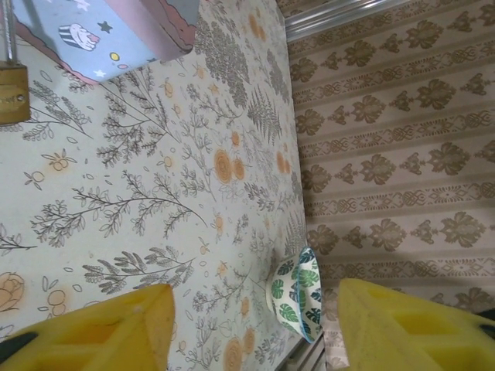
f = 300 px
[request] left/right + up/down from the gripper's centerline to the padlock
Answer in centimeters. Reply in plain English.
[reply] Approximately 10.8 cm left and 5.2 cm up.
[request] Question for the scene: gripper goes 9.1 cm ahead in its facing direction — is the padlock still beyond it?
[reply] no
